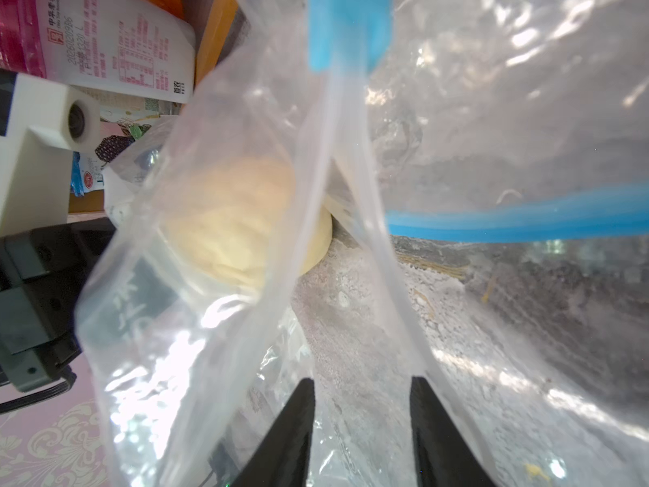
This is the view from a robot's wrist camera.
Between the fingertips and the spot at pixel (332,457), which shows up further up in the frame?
The fingertips are further up in the frame.
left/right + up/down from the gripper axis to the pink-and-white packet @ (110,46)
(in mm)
You'd move 193 mm to the left and 118 mm up.
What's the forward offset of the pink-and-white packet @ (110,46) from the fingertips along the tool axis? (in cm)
Roughly 18.3 cm ahead of the tips.
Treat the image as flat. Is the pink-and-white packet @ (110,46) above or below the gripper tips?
The pink-and-white packet @ (110,46) appears above the gripper tips in the image.
